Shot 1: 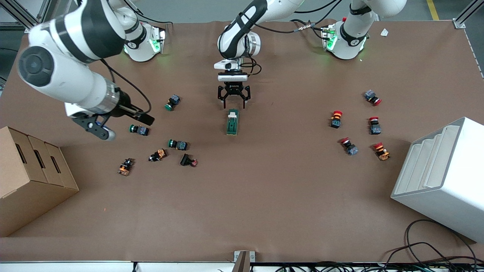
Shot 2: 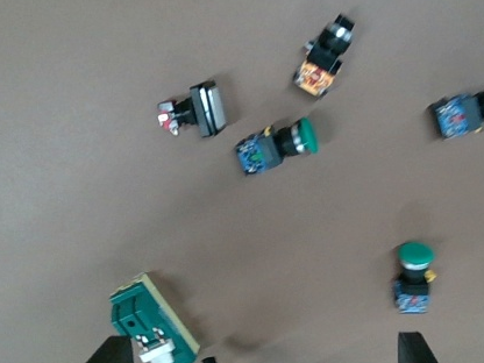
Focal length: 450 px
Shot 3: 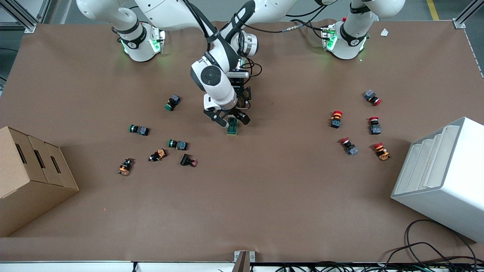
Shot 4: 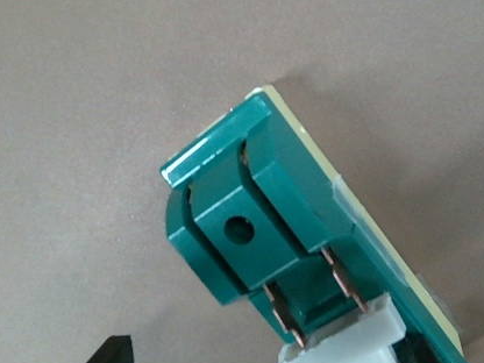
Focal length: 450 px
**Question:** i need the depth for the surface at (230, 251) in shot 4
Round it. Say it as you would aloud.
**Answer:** thirteen centimetres

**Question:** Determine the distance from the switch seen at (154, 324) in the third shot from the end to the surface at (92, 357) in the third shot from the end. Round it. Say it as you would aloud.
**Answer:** forty centimetres

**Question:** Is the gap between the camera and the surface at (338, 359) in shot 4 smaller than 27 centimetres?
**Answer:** yes

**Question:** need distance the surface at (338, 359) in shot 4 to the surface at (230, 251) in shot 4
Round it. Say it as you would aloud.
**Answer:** four centimetres

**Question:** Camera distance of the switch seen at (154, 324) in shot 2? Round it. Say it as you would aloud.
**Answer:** fifty-two centimetres

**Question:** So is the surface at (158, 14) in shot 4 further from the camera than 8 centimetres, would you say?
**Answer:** yes

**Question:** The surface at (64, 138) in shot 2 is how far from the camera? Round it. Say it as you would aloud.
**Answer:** fifty centimetres

